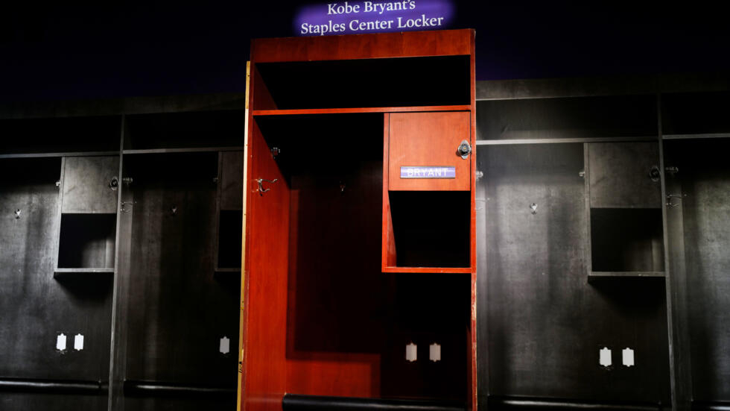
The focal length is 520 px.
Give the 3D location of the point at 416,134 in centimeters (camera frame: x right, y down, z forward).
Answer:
(25, -34, 254)

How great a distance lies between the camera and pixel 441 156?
2.51m

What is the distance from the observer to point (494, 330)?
3.48 metres

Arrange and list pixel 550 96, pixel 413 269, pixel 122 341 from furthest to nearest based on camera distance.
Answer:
pixel 122 341, pixel 550 96, pixel 413 269

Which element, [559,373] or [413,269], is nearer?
[413,269]

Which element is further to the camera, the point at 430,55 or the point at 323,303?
the point at 323,303

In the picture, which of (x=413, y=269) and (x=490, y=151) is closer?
(x=413, y=269)

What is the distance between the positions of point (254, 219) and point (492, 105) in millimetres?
1665

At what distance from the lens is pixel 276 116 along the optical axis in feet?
8.70

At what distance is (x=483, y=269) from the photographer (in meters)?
3.52

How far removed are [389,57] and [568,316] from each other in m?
2.07

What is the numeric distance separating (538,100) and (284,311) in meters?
2.01

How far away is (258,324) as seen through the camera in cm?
268

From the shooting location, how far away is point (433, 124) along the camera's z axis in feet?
8.32

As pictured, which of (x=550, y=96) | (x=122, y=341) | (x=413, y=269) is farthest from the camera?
(x=122, y=341)

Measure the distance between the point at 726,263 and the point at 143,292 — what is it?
12.9 feet

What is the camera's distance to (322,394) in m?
3.14

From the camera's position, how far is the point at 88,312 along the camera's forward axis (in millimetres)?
3900

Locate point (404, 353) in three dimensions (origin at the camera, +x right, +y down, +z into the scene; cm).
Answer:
(24, 89, 315)

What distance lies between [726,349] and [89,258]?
172 inches

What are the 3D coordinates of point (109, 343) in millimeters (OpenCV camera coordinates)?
(-1867, 1009, 3828)

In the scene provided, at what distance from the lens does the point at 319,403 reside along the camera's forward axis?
3049 millimetres

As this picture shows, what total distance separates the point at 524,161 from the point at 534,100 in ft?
1.59
